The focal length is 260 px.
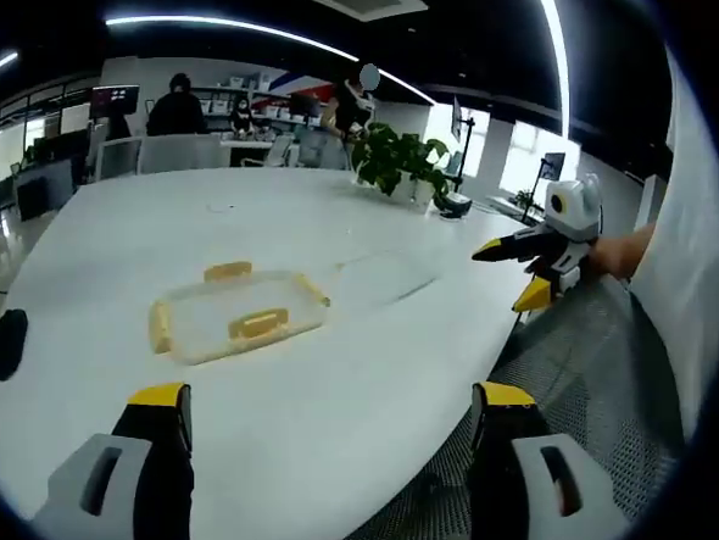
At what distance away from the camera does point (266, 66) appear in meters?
3.625

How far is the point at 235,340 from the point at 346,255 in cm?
25.7

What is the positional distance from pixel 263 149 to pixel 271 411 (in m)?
3.499

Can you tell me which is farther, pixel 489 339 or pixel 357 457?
pixel 489 339

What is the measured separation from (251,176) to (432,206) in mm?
719

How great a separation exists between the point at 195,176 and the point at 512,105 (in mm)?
6127

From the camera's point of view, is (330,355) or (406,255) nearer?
(330,355)

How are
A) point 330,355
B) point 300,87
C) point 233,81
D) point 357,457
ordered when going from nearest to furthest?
point 357,457 < point 330,355 < point 233,81 < point 300,87

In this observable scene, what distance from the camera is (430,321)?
1.059ft

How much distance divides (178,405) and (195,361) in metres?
0.142

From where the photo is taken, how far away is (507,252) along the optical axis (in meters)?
0.324

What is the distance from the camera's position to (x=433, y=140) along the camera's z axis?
844 millimetres

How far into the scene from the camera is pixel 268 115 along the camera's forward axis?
12.480 ft

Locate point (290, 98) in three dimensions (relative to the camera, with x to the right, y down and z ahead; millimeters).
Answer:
(-1186, -3065, 3748)

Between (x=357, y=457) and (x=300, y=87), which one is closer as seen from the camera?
(x=357, y=457)

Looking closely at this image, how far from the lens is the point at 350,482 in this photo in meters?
0.134

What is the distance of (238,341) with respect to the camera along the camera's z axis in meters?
0.216

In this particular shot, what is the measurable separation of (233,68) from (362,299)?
5363 mm

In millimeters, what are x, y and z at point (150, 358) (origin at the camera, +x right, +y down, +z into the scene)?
(-188, 83, 167)

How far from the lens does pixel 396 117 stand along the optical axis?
5.605 m

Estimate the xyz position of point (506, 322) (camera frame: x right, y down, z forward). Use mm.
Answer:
(236, 84, 360)

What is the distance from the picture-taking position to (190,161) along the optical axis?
108.1 cm

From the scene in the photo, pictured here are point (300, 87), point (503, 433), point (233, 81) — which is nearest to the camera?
point (503, 433)
